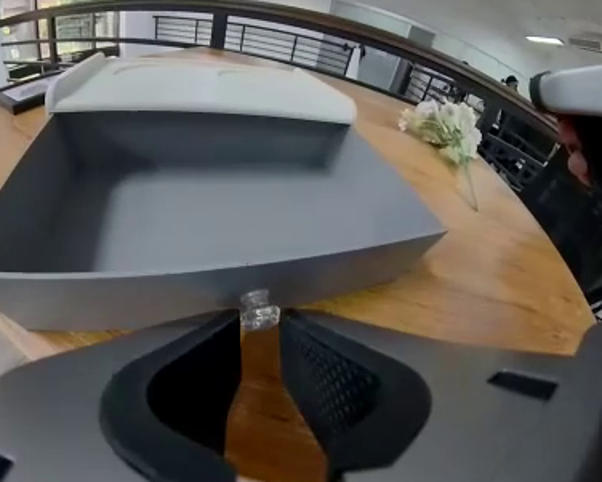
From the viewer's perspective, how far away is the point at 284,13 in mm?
695

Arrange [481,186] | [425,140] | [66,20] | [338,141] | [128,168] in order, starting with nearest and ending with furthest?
[128,168], [338,141], [481,186], [425,140], [66,20]

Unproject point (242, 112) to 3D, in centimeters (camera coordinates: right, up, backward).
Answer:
(-3.9, 8.9, -14.8)

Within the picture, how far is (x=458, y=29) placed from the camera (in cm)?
439.4

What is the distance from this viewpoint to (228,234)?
0.151m

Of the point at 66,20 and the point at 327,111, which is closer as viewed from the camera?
the point at 327,111

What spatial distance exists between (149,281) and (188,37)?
26.494 ft

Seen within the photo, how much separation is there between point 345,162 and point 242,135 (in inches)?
3.74

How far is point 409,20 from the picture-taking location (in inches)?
175.68

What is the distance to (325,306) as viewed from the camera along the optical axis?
0.155 metres

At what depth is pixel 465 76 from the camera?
76.4cm

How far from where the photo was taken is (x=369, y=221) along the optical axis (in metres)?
0.195

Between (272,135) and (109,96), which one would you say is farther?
(272,135)

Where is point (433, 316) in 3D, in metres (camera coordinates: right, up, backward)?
(0.095, -0.056, -0.168)

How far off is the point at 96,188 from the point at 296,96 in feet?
0.592

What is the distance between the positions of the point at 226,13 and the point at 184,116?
1.058m

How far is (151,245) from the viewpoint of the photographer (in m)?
0.128
